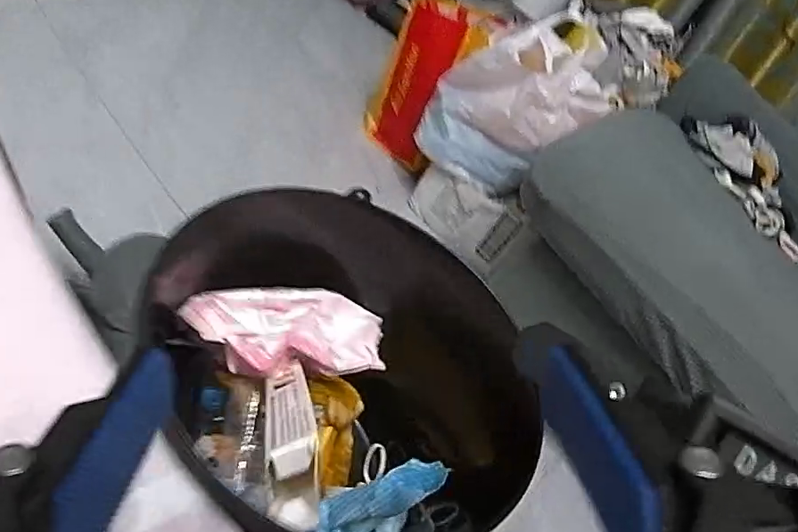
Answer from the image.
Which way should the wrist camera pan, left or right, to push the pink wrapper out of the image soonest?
Right
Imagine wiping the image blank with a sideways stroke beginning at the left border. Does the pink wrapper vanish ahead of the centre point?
Yes
